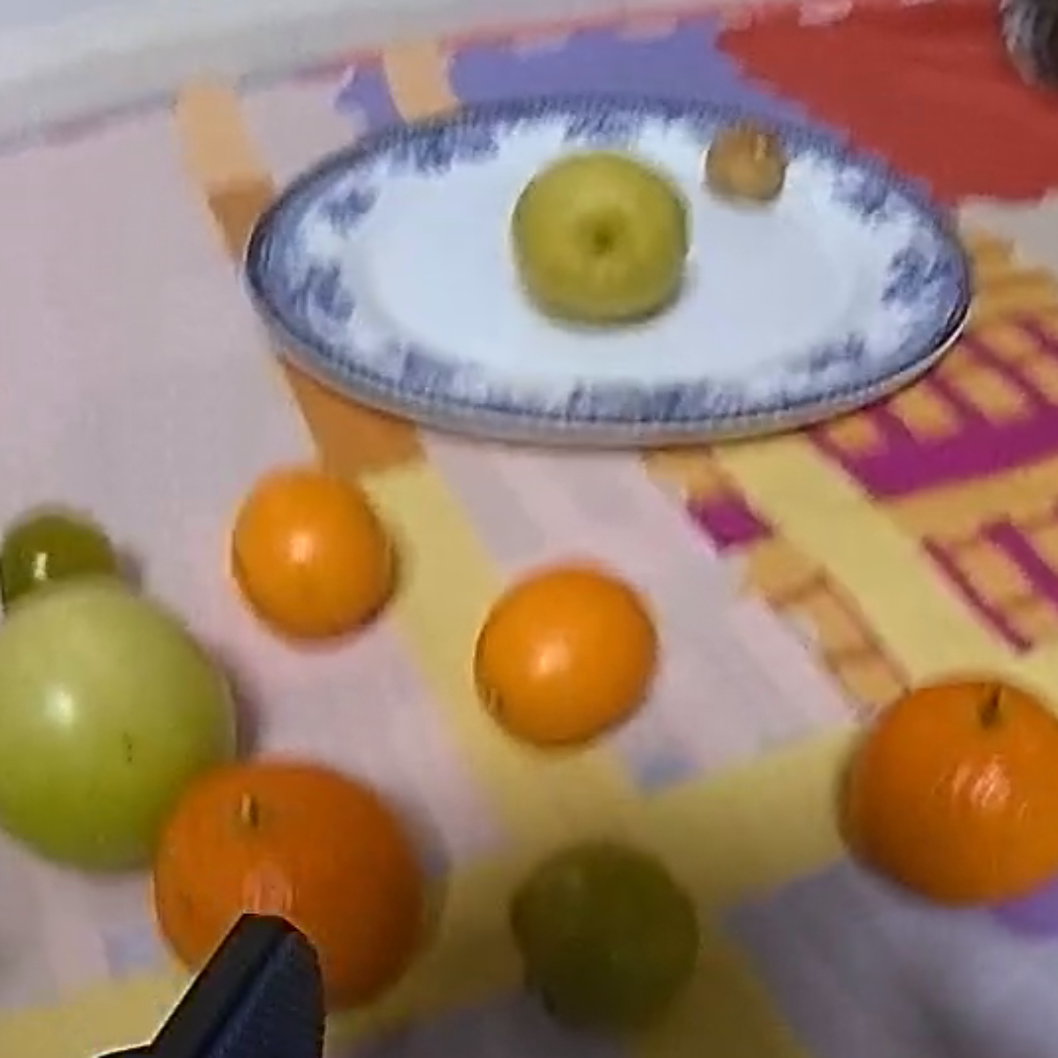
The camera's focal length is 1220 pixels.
Query: Give your best guess for how wide the big yellow-green fruit at (600, 236) is.
Result: approx. 0.047 meters
Query: what is distance between the plate at (819, 299) and the big yellow-green fruit at (600, 236)
Result: approx. 0.073 meters
Query: How far from the camera would you say the plate is?
Result: approx. 0.352 meters
